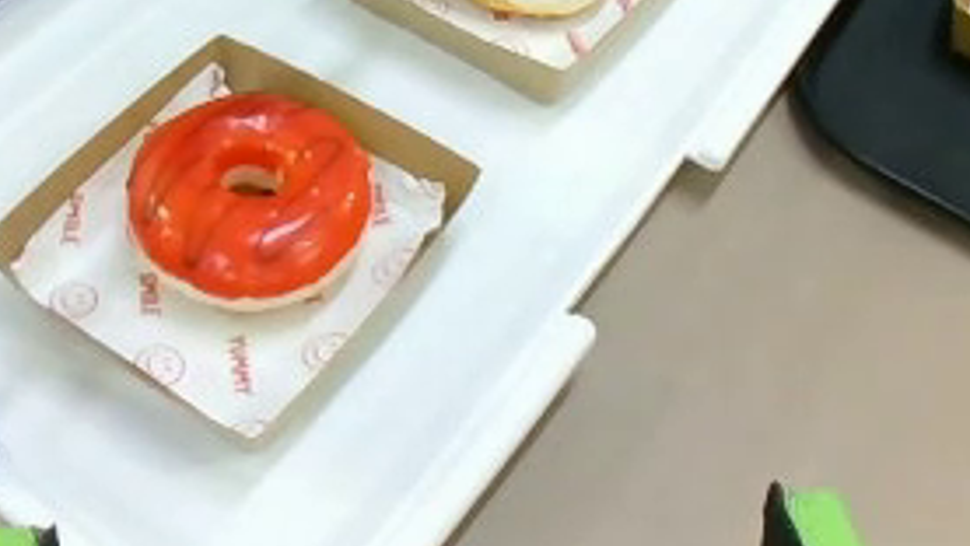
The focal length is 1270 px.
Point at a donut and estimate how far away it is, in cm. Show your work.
Position in the image: (253, 187)
Edges: (131, 201), (369, 201)
Size in pixels = 369 − 131 = 238 px
Physical size ≈ 8.7 cm
Distance = focal length × physical size / size in pixels = 1270 × 8.7 / 238 = 46.4 cm
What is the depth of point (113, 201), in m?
0.49
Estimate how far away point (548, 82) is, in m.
0.52
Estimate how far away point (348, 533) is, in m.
0.41
